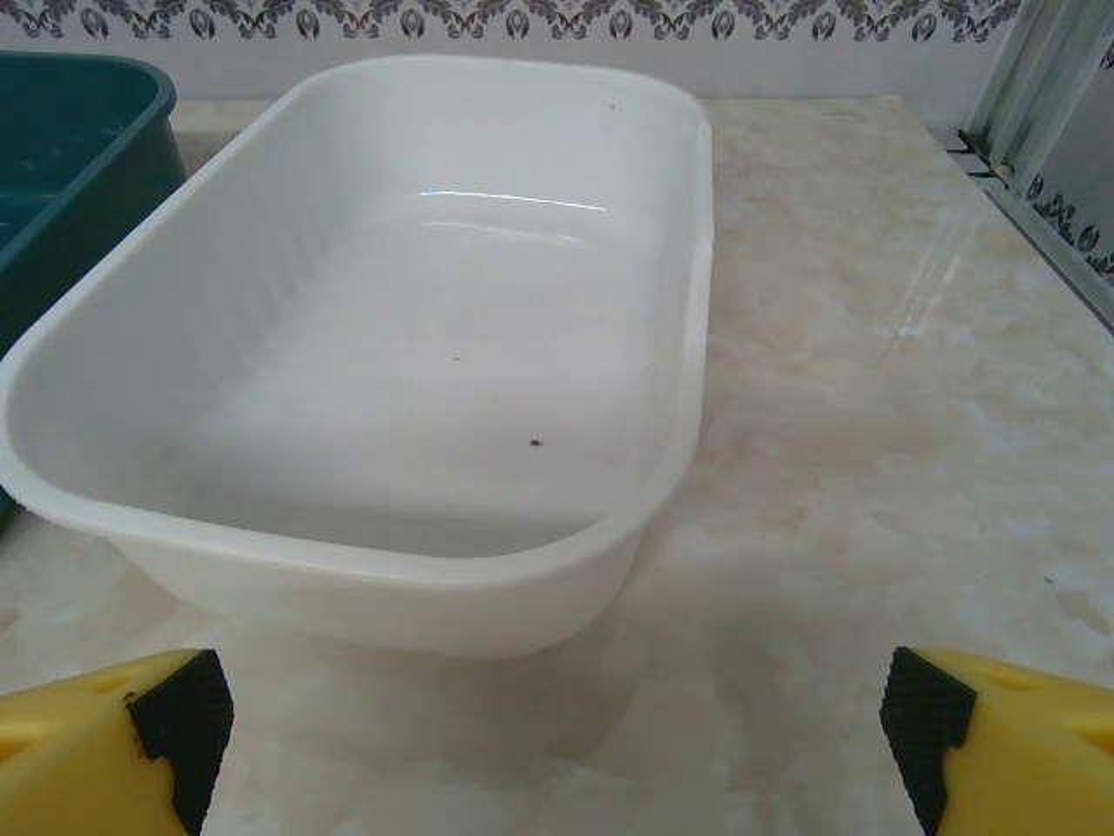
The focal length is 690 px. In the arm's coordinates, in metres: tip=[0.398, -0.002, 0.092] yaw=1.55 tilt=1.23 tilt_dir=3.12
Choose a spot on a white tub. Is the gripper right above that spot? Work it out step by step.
White tub: at (373, 396)
Going straight down, the gripper lands: below the image
Error right in the image ≈ -0.065 m
Error up in the image ≈ 0.137 m
Image right, in the arm's axes = (cos(yaw), sin(yaw)) = (cos(1.55), sin(1.55)) = (0.021, 1.000)
Image up, in the arm's axes = (-sin(yaw), cos(yaw)) = (-1.000, 0.021)
Move = error right × image right + error up × image up = -0.065 × (0.021, 1.000) + 0.137 × (-1.000, 0.021) = (-0.138, -0.062) m
Target = tip + move = (0.398, -0.002) + (-0.138, -0.062) = (0.260, -0.064) m
Length of the move = √((-0.138)² + (-0.062)²) = 0.151 m
Lined up (within 0.02 m)? 0.151 ≥ 0.02, so no
